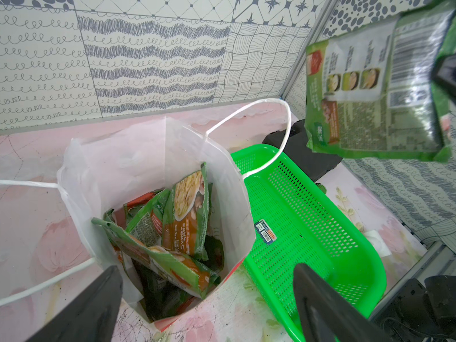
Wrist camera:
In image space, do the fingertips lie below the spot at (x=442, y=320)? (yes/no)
No
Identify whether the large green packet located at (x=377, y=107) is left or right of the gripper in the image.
Right
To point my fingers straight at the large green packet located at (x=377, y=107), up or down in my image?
Up
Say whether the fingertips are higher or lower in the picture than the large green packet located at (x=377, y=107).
Lower
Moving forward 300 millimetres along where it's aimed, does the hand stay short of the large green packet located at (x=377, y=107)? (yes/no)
No
